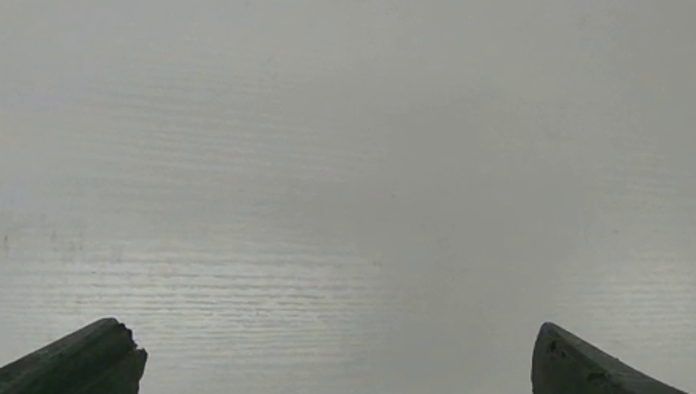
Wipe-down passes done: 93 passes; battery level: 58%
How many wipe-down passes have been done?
93 passes have been done.
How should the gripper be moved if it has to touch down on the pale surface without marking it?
Lower it slowly and stop at the first light contact, so the dark tips don't scrape the surface.
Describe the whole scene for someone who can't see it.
The view is filled by a plain, pale grey surface with faint horizontal grain lines and soft patches of light. Two dark fingertips poke in from the lower corners, and nothing is lying between them.
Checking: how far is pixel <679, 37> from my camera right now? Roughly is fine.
0.37 meters
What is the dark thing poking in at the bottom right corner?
A gripper finger
